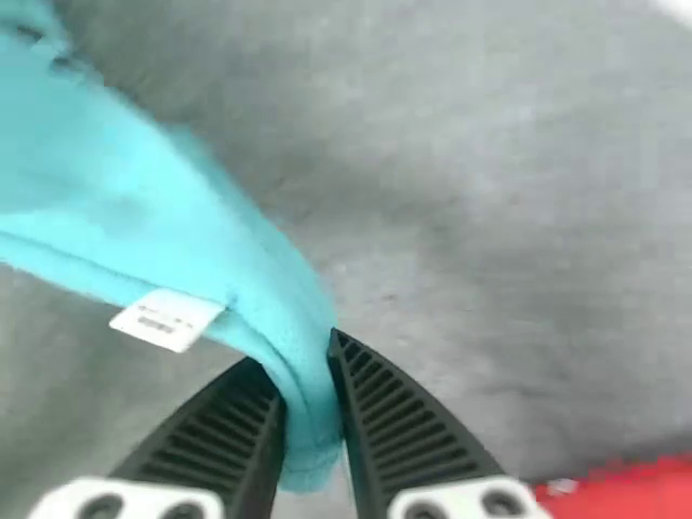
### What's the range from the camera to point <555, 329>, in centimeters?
29.9 cm

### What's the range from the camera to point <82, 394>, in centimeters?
26.6 cm

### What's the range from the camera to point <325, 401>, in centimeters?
11.9 cm

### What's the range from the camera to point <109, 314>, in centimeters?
27.1 cm

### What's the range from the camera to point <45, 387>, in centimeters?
26.4 cm

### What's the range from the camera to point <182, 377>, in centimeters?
27.2 cm

